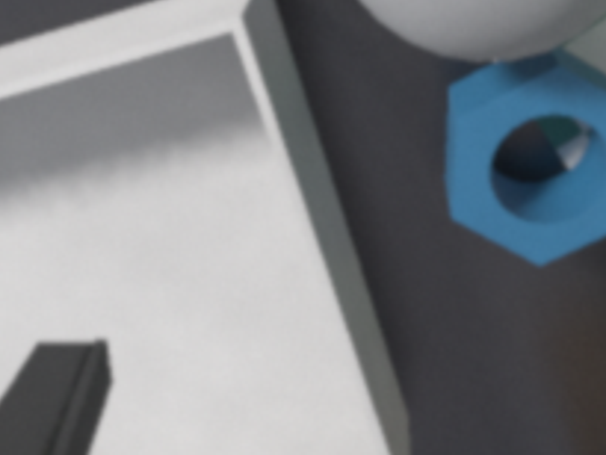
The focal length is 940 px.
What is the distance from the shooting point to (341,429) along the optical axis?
0.248 m

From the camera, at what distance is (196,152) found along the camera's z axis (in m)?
0.215

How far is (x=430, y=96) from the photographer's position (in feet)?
0.682

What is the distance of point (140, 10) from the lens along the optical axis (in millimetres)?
198

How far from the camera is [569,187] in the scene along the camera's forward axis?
0.206 meters

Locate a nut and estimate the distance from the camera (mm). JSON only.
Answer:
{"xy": [557, 199], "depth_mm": 205}

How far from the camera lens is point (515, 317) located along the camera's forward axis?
232 millimetres

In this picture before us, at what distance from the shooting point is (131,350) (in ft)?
0.791

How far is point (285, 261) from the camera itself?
226mm
